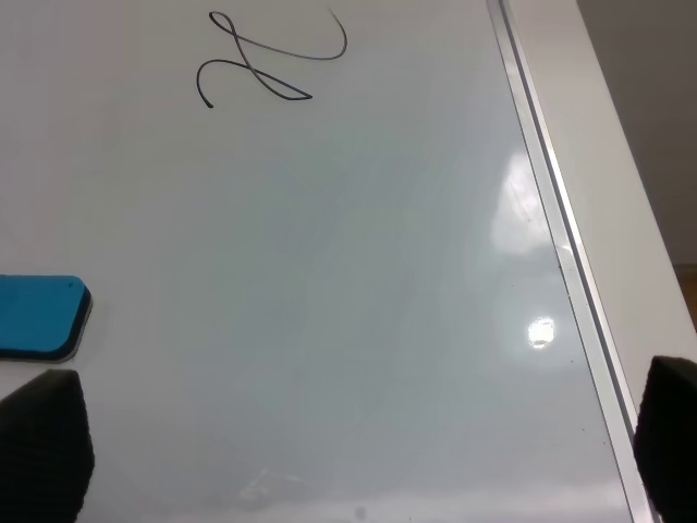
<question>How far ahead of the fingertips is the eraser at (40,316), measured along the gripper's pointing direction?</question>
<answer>276 millimetres along the approach axis.</answer>
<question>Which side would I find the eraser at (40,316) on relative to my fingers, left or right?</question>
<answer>Left, as far as I can tell.</answer>
